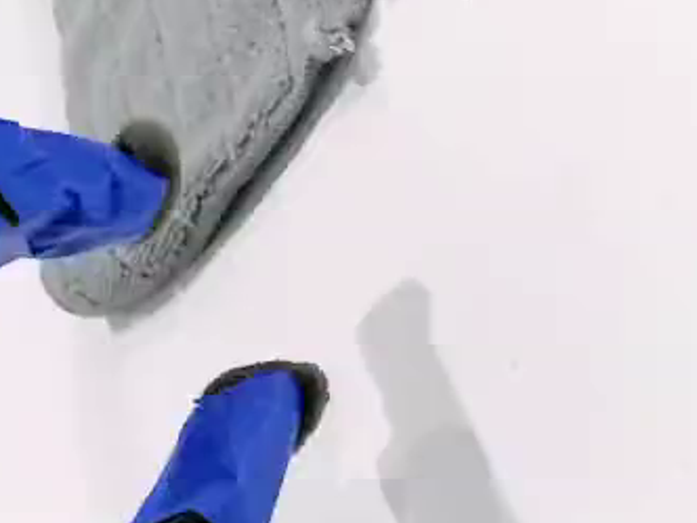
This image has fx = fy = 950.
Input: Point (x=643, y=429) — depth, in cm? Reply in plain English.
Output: The camera is separated from point (x=643, y=429) by 11 centimetres.
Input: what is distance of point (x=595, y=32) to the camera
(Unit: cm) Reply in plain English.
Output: Point (x=595, y=32) lies at roughly 13 centimetres from the camera.
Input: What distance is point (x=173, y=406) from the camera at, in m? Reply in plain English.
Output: In camera coordinates, point (x=173, y=406) has a depth of 0.21 metres.
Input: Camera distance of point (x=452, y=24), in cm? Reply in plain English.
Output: Looking through the camera, point (x=452, y=24) is about 16 centimetres away.
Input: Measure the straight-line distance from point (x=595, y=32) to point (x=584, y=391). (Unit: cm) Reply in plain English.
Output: From point (x=595, y=32) to point (x=584, y=391) it is 5 centimetres.
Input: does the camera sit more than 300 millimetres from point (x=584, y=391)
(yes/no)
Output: No.
